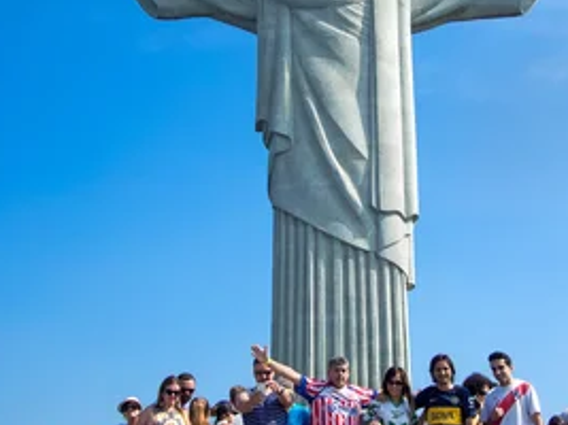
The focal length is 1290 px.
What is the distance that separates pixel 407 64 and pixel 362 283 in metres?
2.69

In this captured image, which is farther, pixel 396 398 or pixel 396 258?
pixel 396 258

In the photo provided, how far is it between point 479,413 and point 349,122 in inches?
218

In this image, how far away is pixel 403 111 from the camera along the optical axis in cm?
1461

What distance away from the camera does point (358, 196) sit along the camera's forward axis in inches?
558

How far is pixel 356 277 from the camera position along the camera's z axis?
1395cm

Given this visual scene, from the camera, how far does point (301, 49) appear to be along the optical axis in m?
14.7

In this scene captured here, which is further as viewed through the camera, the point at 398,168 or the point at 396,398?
the point at 398,168

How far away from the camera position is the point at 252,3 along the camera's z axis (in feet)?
49.8

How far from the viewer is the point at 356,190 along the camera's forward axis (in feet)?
46.7

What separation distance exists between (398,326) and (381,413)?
15.6ft

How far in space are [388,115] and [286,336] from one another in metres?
2.74

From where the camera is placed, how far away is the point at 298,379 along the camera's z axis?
962cm

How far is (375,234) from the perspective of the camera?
1409cm

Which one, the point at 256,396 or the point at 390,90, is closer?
the point at 256,396

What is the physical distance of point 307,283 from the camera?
14.0 metres

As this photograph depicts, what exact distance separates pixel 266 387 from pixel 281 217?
203 inches

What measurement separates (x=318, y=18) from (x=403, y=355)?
4025mm

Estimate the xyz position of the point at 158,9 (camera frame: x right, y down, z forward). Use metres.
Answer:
(-1.48, -2.40, 15.23)

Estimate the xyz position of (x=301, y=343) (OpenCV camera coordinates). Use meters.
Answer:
(0.18, 1.40, 13.82)

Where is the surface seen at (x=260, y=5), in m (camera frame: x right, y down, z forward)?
(-0.27, -2.43, 15.05)
